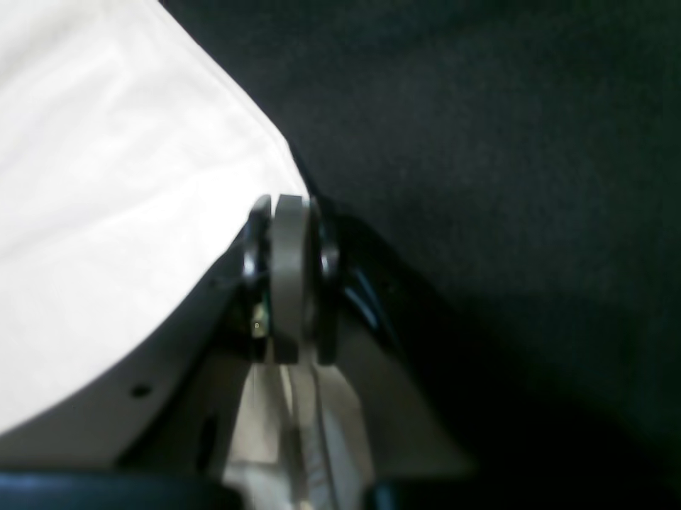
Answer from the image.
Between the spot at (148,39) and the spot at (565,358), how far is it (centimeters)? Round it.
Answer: Just about 18 cm.
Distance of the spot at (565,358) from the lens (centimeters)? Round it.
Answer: About 12 cm from the camera.
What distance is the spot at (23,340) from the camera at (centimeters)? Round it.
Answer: Estimated at 16 cm.
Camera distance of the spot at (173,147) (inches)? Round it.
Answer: 6 in or so.
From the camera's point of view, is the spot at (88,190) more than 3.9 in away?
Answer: Yes.
